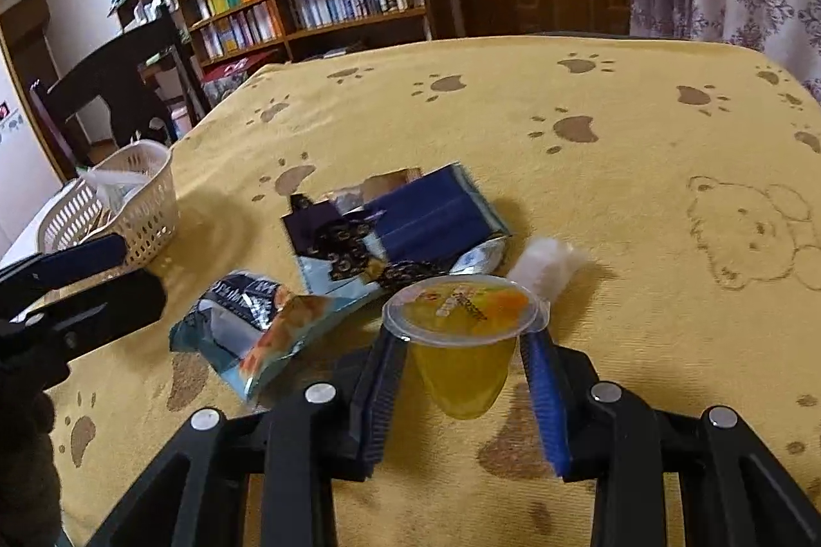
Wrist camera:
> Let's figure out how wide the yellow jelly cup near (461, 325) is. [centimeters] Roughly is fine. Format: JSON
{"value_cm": 4}
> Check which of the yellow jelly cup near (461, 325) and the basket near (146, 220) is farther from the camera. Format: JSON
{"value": "basket"}
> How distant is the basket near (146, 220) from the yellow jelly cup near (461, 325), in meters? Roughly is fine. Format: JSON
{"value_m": 0.29}
